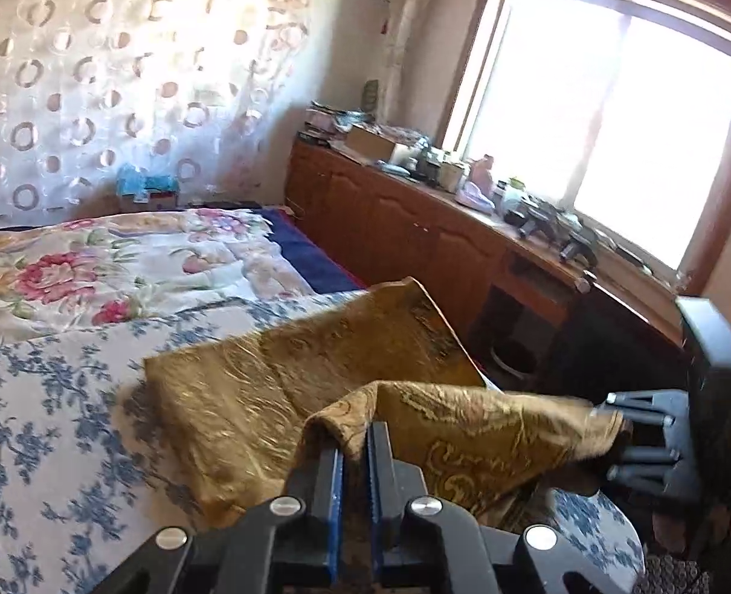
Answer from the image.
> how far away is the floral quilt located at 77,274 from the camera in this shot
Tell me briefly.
About 78.9 centimeters.
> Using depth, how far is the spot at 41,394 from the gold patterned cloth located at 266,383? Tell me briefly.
It's about 20.1 centimeters.
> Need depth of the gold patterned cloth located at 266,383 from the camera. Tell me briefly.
It's roughly 28.5 centimeters from the lens.
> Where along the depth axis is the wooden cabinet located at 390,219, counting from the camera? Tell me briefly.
It's roughly 165.3 centimeters from the lens.
